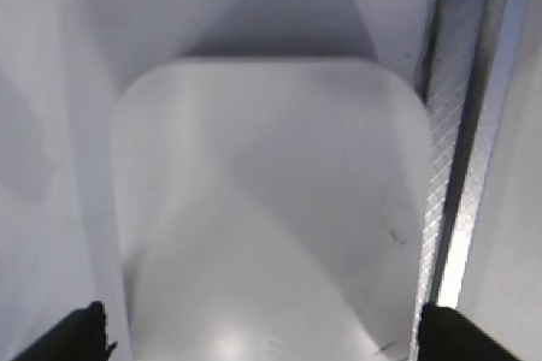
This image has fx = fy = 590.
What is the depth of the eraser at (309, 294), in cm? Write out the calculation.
Actual size ≈ 6.1 cm
Opposite edges: (127, 294), (416, 294)
Size in pixels = 416 − 127 = 289 px
Distance = focal length × actual size / size in pixels = 590 × 6.1 / 289 = 12.5 cm
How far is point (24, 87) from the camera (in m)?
0.138
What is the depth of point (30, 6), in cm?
12.9
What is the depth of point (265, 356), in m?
0.130
